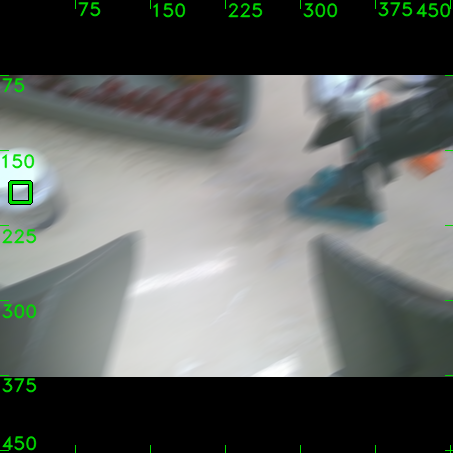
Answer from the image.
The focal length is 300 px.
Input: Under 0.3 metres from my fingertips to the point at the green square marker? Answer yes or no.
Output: Yes.
